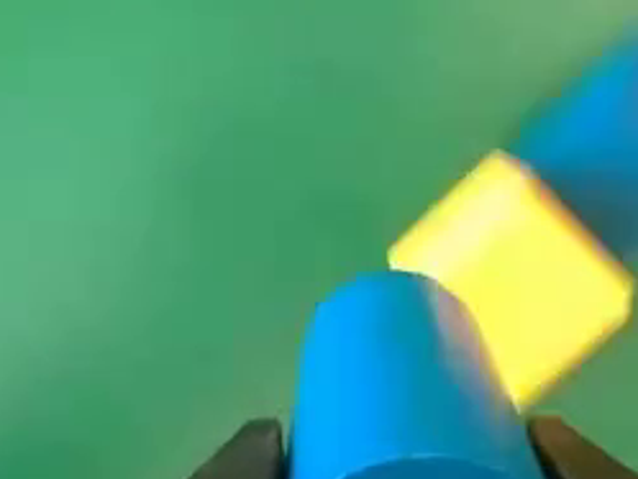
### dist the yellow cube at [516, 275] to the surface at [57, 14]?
0.11m

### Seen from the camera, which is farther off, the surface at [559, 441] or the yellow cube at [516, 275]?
The yellow cube at [516, 275]

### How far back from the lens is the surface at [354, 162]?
0.18m

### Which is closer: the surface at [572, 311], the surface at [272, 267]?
The surface at [572, 311]

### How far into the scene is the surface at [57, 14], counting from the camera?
0.17m

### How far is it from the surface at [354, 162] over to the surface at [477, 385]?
0.09m

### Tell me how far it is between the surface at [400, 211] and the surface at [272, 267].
0.03m

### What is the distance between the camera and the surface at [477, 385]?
0.09m

